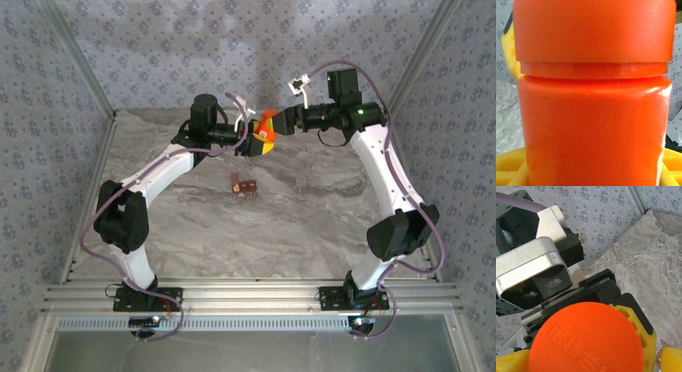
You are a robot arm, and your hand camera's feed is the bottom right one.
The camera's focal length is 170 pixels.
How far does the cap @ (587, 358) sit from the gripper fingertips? 2.6 centimeters
